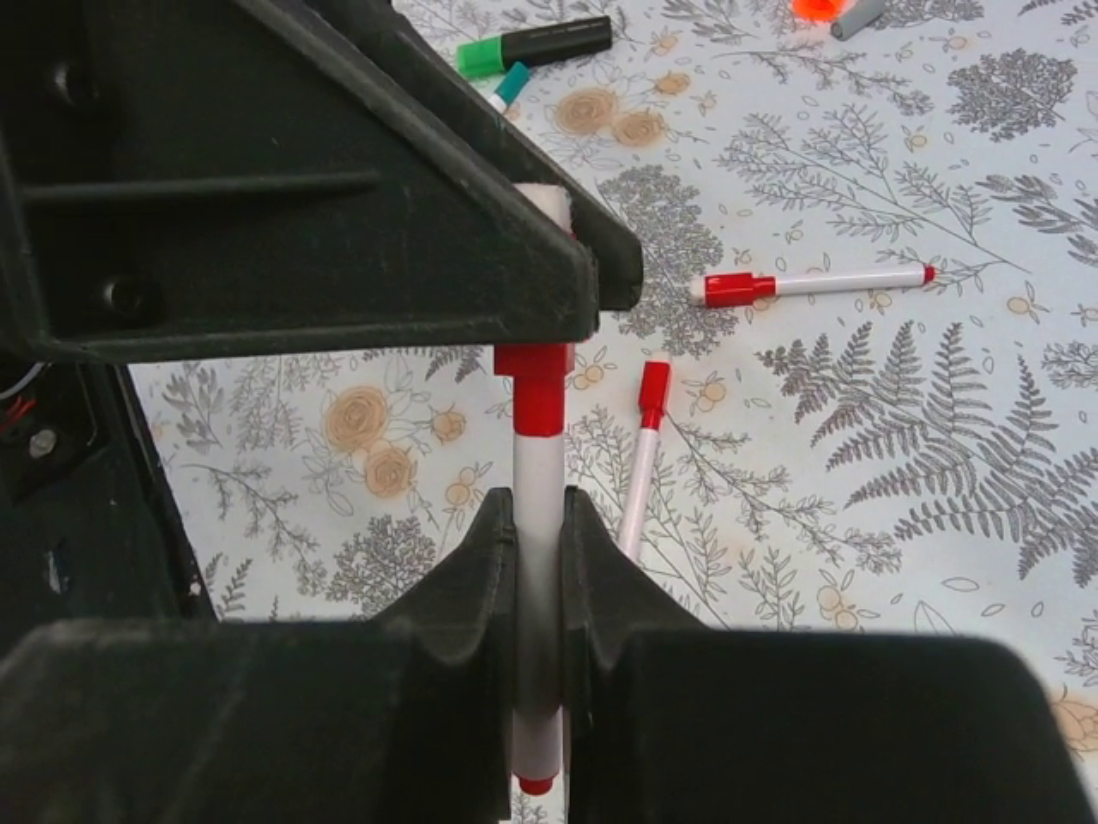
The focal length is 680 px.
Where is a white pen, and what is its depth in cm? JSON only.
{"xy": [738, 287], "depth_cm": 32.8}
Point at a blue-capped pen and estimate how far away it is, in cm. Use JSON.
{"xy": [517, 78], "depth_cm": 44.0}
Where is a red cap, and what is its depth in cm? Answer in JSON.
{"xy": [657, 369], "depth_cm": 31.9}
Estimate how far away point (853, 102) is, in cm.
36.9
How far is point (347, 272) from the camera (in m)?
0.099
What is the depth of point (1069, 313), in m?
0.292
